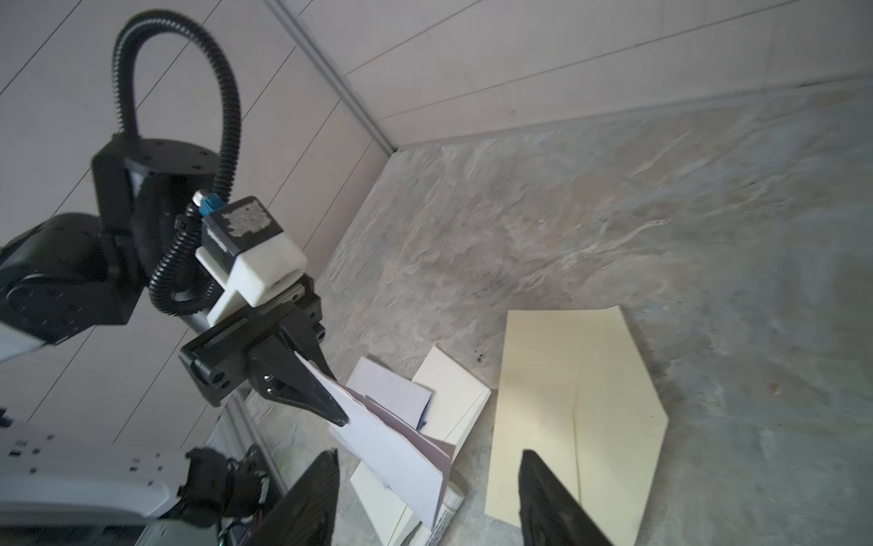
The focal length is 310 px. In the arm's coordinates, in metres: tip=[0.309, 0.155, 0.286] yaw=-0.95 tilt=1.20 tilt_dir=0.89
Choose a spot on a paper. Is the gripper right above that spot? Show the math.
Paper: at (580, 410)
Going straight down, the gripper lands at: (588, 517)
Offset right in the image ~ 0.020 m, after correcting for the viewing angle (in raw pixels, the point is left of the landing spot)
Offset up in the image ~ 0.084 m
Image right, in the arm's axes = (cos(yaw), sin(yaw)) = (cos(-0.95), sin(-0.95)) = (0.582, -0.813)
Image up, in the arm's axes = (-sin(yaw), cos(yaw)) = (0.813, 0.582)
Move = offset right * image right + offset up * image up = 0.020 * (0.582, -0.813) + 0.084 * (0.813, 0.582) = (0.080, 0.033) m
Goal = tip + move = (0.309, 0.155) + (0.080, 0.033) = (0.389, 0.188) m
Distance to move = sqrt(0.080**2 + 0.033**2) = 0.087 m
Lined up (within 0.02 m)? 0.087 >= 0.02, so no
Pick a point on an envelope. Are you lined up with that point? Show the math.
Envelope: at (459, 396)
Going straight down, the gripper lands at: (588, 517)
Offset right in the image ~ -0.119 m
Offset up in the image ~ 0.127 m
Image right, in the arm's axes = (cos(yaw), sin(yaw)) = (cos(-0.95), sin(-0.95)) = (0.582, -0.813)
Image up, in the arm's axes = (-sin(yaw), cos(yaw)) = (0.813, 0.582)
Move = offset right * image right + offset up * image up = -0.119 * (0.582, -0.813) + 0.127 * (0.813, 0.582) = (0.034, 0.171) m
Goal = tip + move = (0.309, 0.155) + (0.034, 0.171) = (0.343, 0.326) m
Distance to move = sqrt(0.034**2 + 0.171**2) = 0.174 m
Lined up (within 0.02 m)? 0.174 >= 0.02, so no
